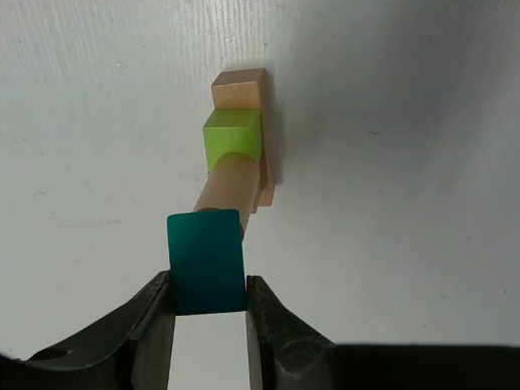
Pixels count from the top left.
the tan cylinder depth from viewpoint (m): 0.18
less depth (the lime-green block near 231,130 vs the teal block near 205,240): teal block
the teal block near 205,240 tip-to-tip length (m): 0.04
